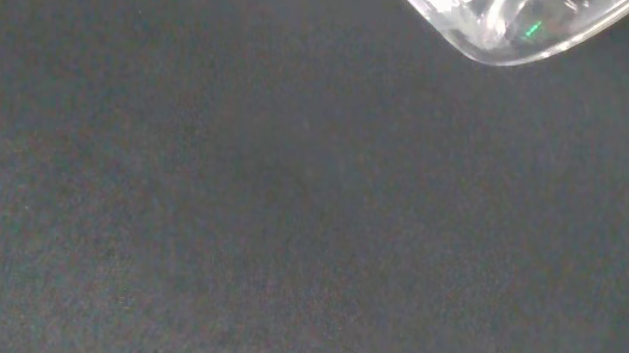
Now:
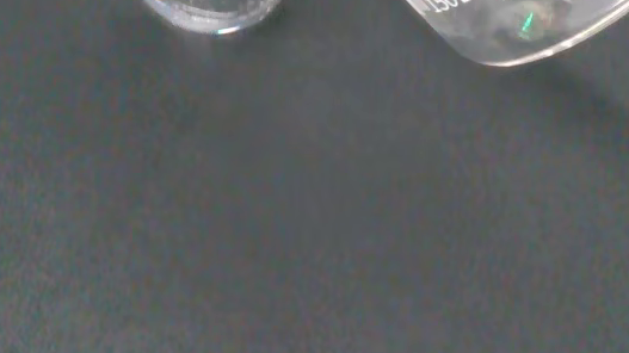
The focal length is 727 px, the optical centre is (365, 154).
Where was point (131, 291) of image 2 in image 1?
[109, 223]
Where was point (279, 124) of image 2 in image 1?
[258, 29]
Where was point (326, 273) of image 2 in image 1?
[321, 190]
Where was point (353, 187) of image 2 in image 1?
[345, 95]
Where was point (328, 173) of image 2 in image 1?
[316, 81]
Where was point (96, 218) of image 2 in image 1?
[60, 146]
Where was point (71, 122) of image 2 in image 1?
[18, 38]
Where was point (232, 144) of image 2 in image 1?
[206, 54]
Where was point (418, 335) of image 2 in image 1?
[422, 248]
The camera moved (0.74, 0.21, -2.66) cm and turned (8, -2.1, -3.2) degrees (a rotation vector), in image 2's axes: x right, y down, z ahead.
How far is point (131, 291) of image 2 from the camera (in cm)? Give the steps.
Same point in image 1: (109, 223)
Lens distortion: small
With the camera's turn undone = (109, 223) rotated by (-8, 2.1, 3.2) degrees = (127, 312)
Parallax in y = 312 - 291 = 21 px
Pixels from centre = 312 - 154 = 158 px
Depth = (focal length * move down - pixels from centre * move ahead) / parallax = (727 * 0.21 - 158 * (-2.66)) / 21 = (152.67 - (-420.28)) / 21 = 572.95 / 21 = 27.3 cm
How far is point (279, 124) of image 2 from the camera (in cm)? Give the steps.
Same point in image 1: (258, 29)
Lens distortion: small
With the camera's turn undone = (258, 29) rotated by (-8, 2.1, 3.2) degrees = (291, 127)
Parallax in x = 291 - 279 = 12 px
Pixels from centre = 291 - 365 = -74 px
Depth = (focal length * move right - pixels from centre * move ahead) / parallax = (727 * 0.74 - (-74) * (-2.66)) / 12 = (537.98 - 196.84) / 12 = 341.14 / 12 = 28.4 cm
